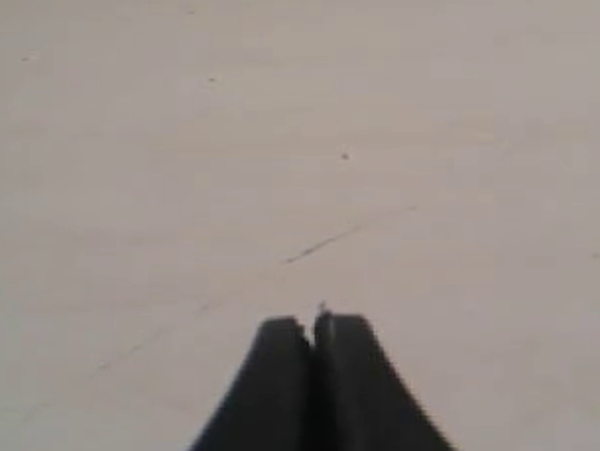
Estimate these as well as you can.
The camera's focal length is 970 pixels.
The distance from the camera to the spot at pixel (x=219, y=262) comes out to 383 mm.
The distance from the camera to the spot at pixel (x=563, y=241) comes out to 384 mm.
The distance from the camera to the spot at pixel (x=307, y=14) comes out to 530 mm.
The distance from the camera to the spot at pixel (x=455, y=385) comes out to 334 mm.
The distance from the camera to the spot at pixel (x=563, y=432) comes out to 319 mm.
